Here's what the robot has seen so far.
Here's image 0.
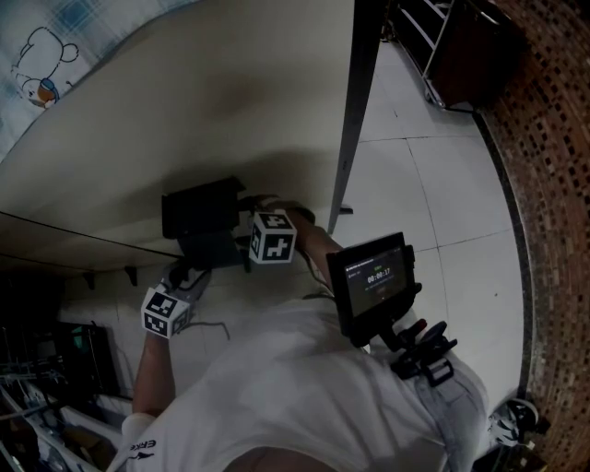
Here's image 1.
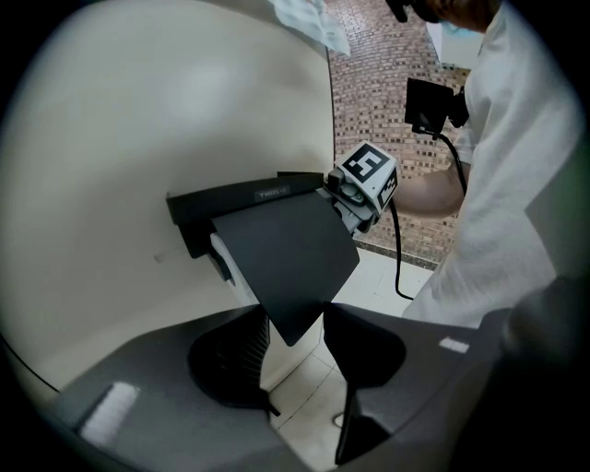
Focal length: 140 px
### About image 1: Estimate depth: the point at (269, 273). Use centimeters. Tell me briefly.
It's 9.5 cm away.

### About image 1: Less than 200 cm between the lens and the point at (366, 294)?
Yes.

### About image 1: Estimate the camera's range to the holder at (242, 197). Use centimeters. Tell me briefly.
Roughly 10.3 cm.

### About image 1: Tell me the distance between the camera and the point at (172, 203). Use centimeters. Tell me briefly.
I'd estimate 7.1 cm.

